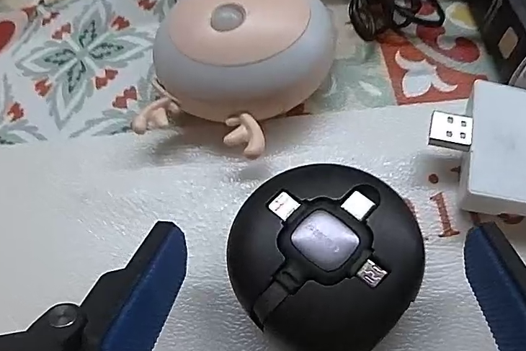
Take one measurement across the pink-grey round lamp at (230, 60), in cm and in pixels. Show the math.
Physical size ≈ 6.5 cm
Edge pixels: (154, 40), (322, 84)
Size in pixels = √((322 − 154)² + (84 − 40)²) = 174 px
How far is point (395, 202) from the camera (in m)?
0.119
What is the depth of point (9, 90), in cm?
17.5
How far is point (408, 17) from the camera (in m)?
0.186
